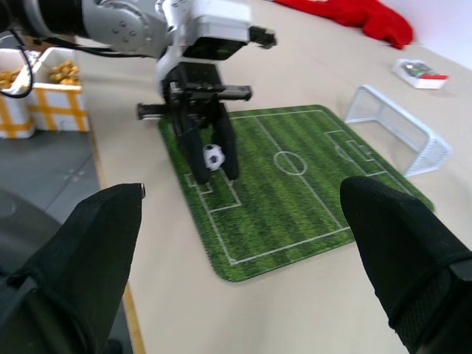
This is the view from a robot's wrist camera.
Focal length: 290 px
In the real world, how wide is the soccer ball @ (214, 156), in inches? 0.6 inches
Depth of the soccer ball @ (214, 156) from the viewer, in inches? 9.8 inches
